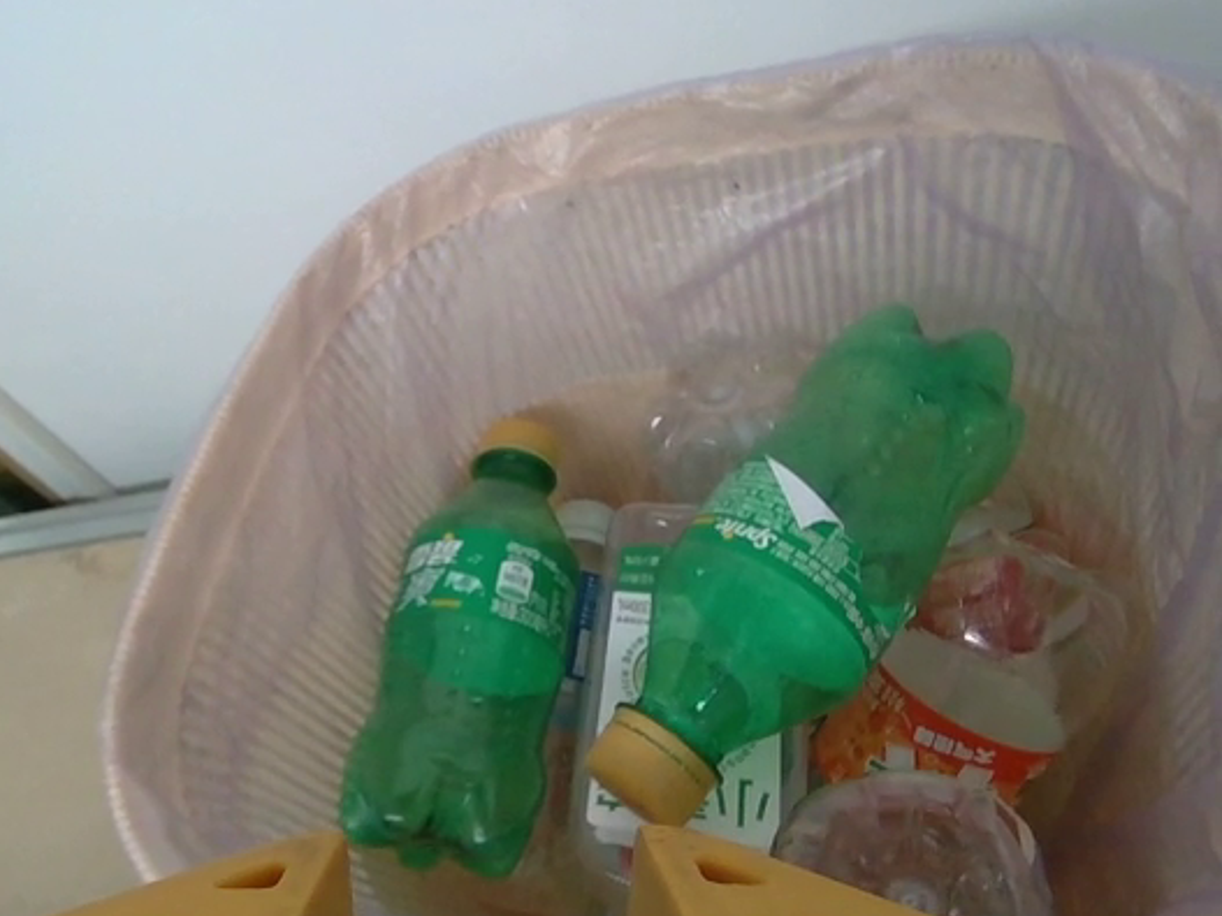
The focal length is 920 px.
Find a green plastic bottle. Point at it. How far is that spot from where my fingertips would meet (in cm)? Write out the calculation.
Where the fingertips would meet: pixel (493, 871), depth ≈ 9.4 cm
Green plastic bottle: pixel (441, 778), depth ≈ 26.5 cm
Ahead = object depth - fingertip depth = 26.5 - 9.4 = 17.1 cm
Right of the fingertips ≈ -1.4 cm
Down from the fingertips ≈ 3.5 cm
Straight-line distance = sqrt(ahead^2 + right^2 + down^2) = sqrt(17.1^2 + (-1.4)^2 + 3.5^2) = 17.5 cm
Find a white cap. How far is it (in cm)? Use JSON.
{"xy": [580, 518], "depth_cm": 37.0}
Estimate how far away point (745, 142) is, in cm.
25.2
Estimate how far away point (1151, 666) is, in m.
0.242
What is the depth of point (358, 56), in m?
0.477
